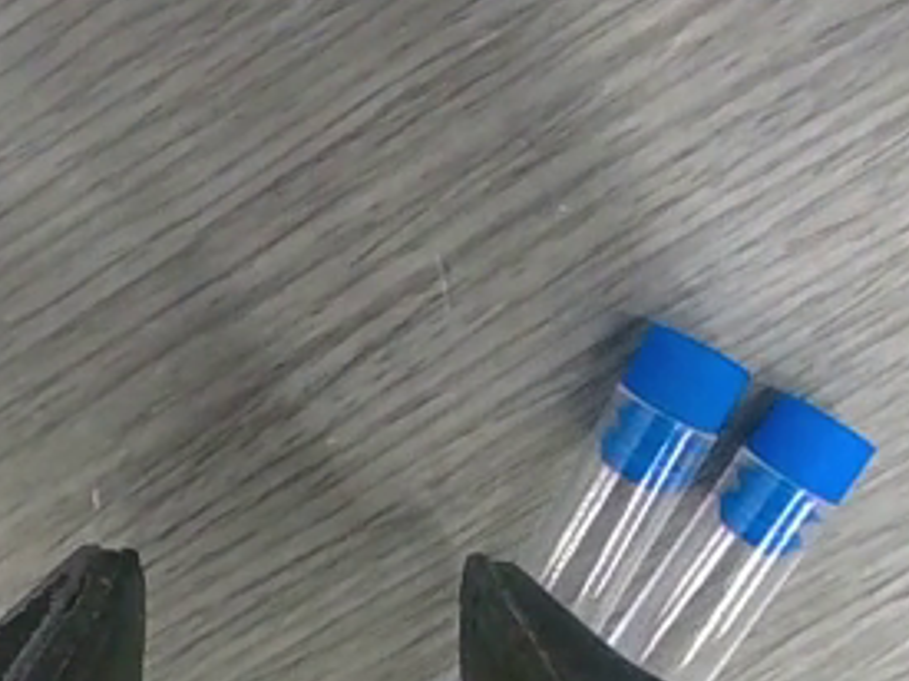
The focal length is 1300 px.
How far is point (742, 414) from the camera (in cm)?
15.7
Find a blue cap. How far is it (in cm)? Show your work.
Position in the image: (689, 385)
Endpoints: (634, 481), (702, 345)
Span in pixels = sqrt((702 - 634)^2 + (481 - 345)^2) = 152 px
Real span ≈ 1.7 cm
Depth = focal length * real span / span in pixels = 1300 * 1.7 / 152 = 14.5 cm
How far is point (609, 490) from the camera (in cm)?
15.9
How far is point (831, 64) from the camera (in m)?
0.147
